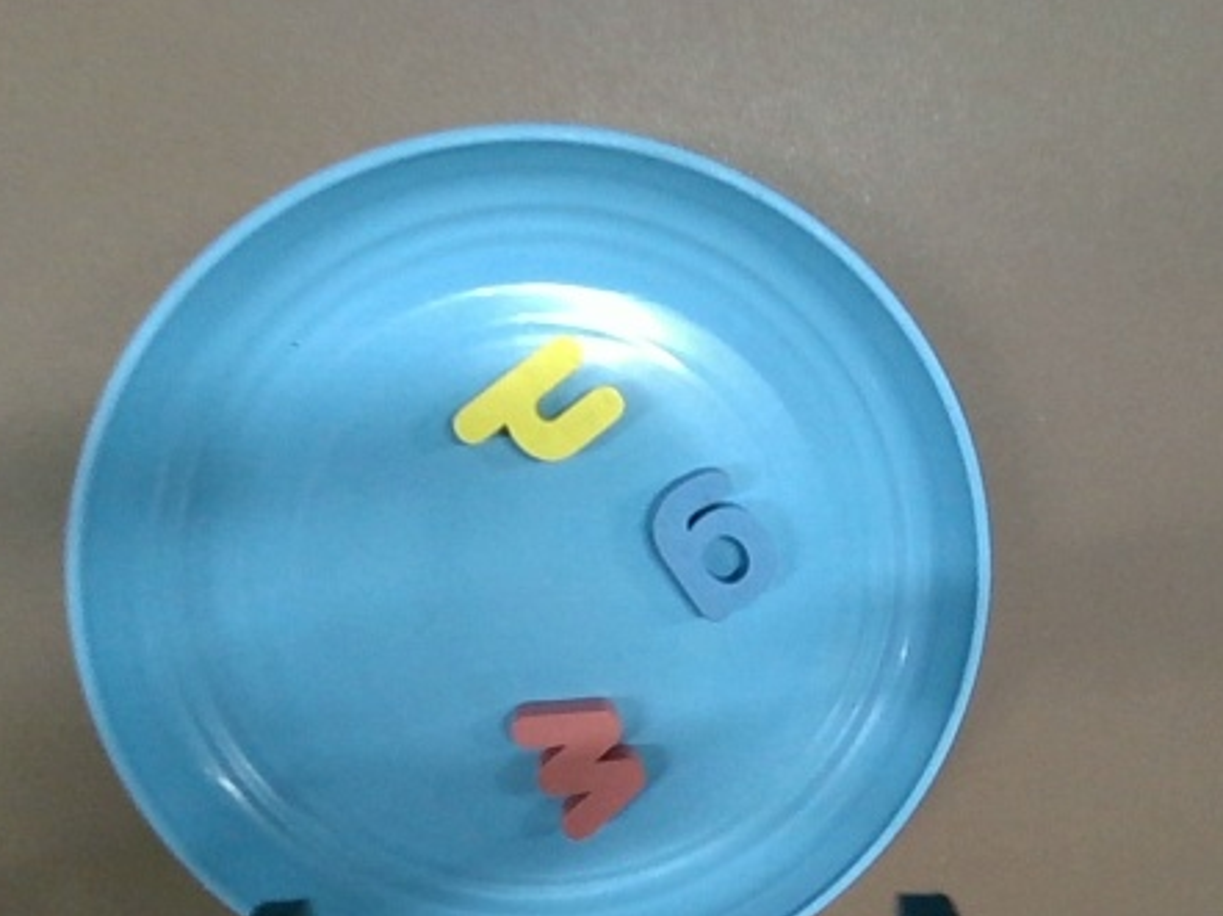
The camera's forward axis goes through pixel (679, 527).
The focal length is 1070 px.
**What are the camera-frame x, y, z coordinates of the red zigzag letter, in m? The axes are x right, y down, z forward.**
(-0.021, 0.056, 0.254)

